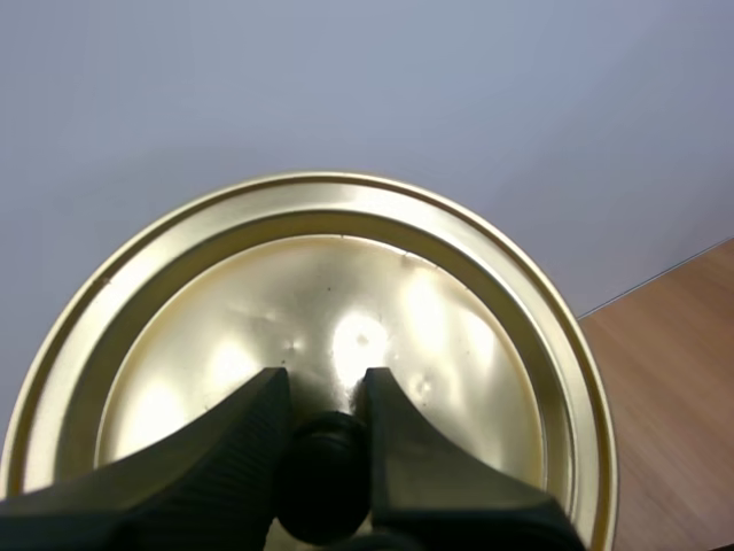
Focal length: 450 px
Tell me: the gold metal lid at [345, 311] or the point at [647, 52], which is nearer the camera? The gold metal lid at [345, 311] is closest.
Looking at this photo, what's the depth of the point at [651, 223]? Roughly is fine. About 486 mm from the camera.
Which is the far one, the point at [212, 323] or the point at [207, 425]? The point at [212, 323], by depth.
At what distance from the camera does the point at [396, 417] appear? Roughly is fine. 90 mm.
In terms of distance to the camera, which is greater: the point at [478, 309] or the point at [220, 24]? The point at [220, 24], I'd say.
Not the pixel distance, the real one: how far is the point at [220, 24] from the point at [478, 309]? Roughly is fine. That's roughly 154 mm.
